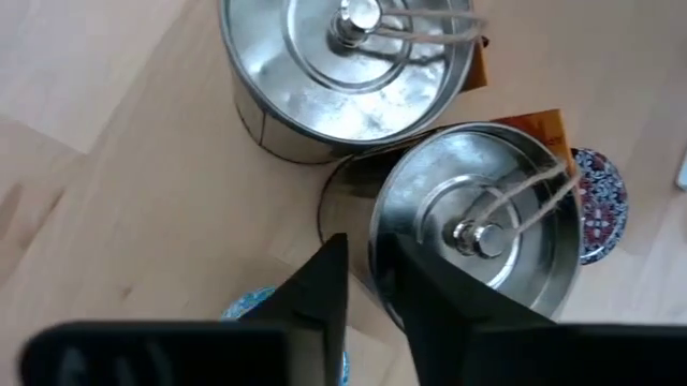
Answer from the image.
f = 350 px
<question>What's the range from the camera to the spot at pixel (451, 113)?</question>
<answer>0.201 m</answer>
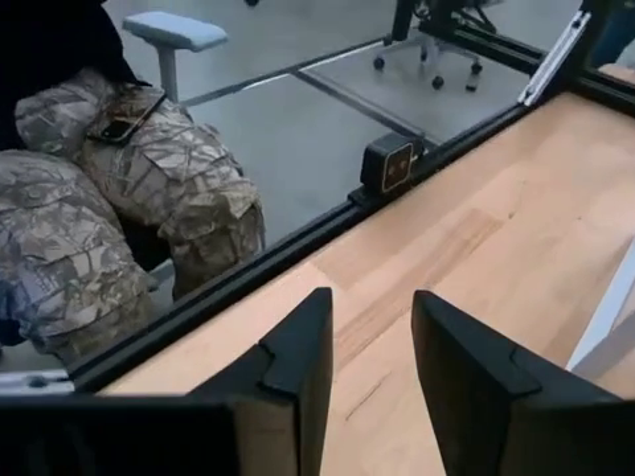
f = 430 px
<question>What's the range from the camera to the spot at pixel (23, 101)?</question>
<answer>0.671 m</answer>
